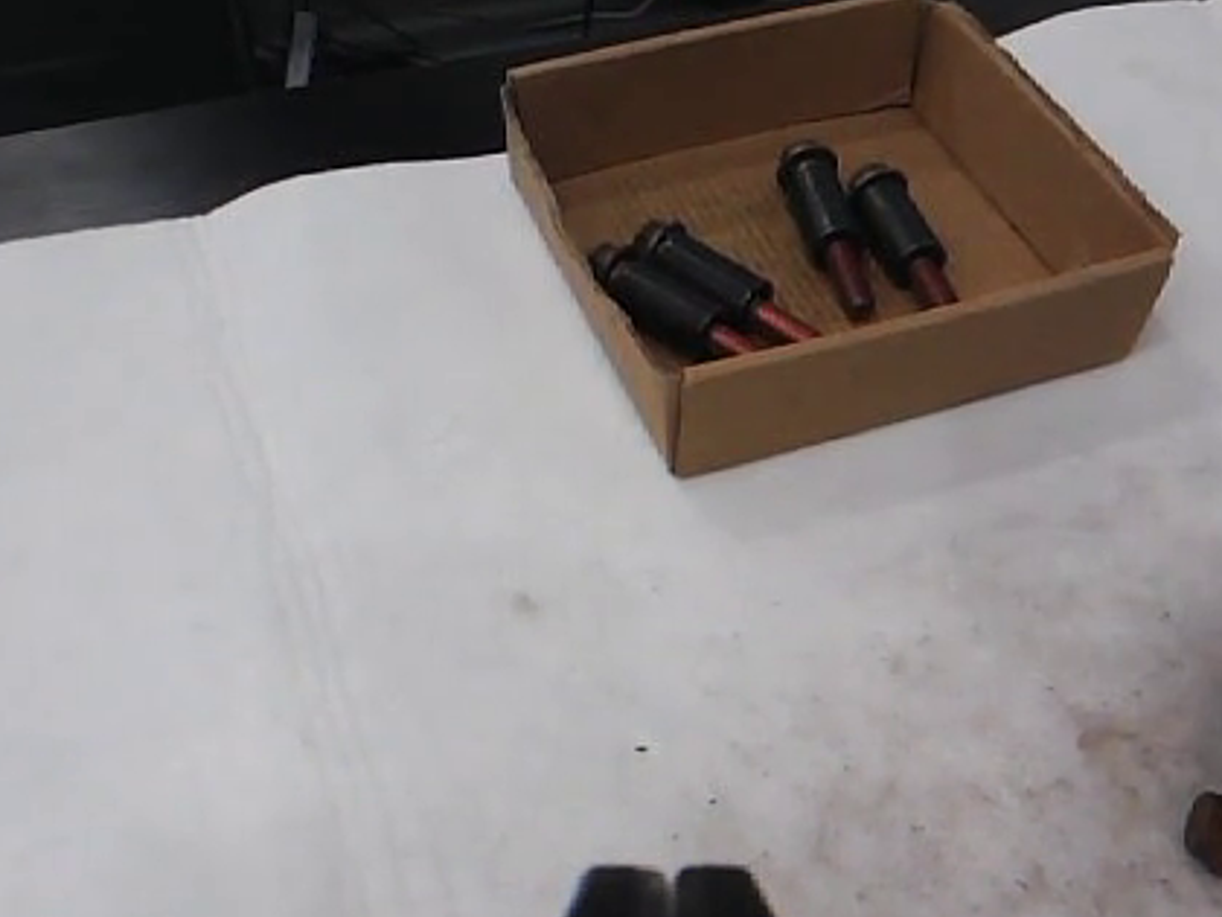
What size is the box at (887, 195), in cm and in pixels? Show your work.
Real size ≈ 16.8 cm
Endpoints: (567, 282), (1093, 141)
Size in the image = √((1093 - 567)² + (282 - 141)²) = 545 px
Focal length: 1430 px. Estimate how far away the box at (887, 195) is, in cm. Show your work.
Distance from the camera = focal length × real size / size in the image = 1430 × 16.8 / 545 = 44.1 cm
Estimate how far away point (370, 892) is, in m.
0.319
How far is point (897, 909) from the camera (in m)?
0.320
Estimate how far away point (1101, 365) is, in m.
0.434
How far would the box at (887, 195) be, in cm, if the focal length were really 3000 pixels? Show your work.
Distance from the camera = focal length × real size / size in the image = 3000 × 16.8 / 545 = 92.5 cm
